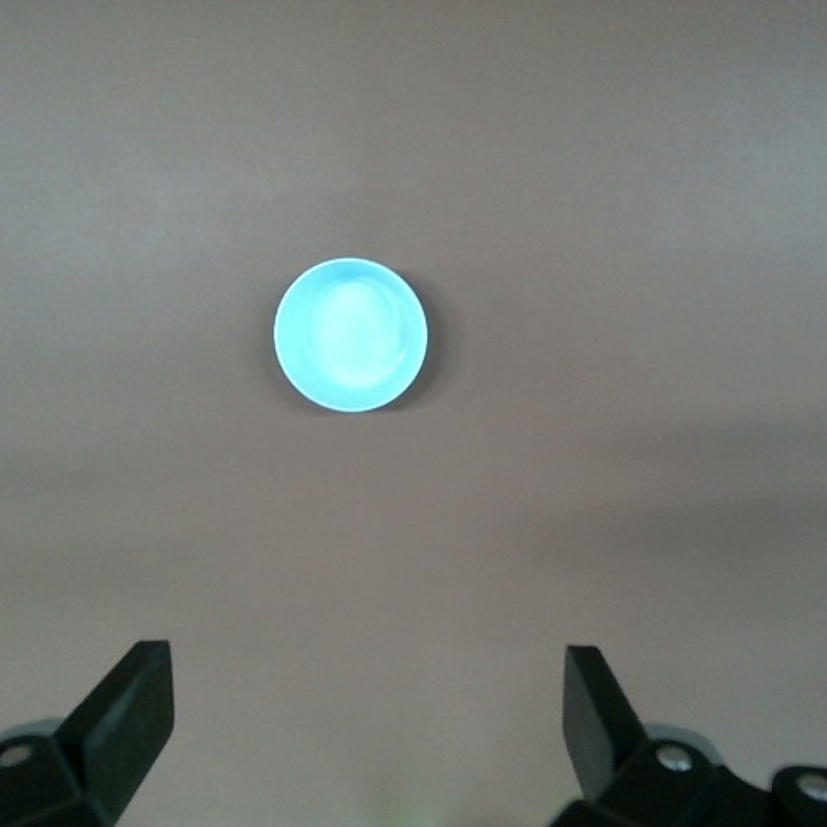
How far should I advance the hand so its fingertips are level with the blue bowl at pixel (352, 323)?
around 16.1 in
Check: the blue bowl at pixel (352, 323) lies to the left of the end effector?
yep
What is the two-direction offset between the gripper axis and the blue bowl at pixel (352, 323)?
left 1.6 in; up 3.6 in
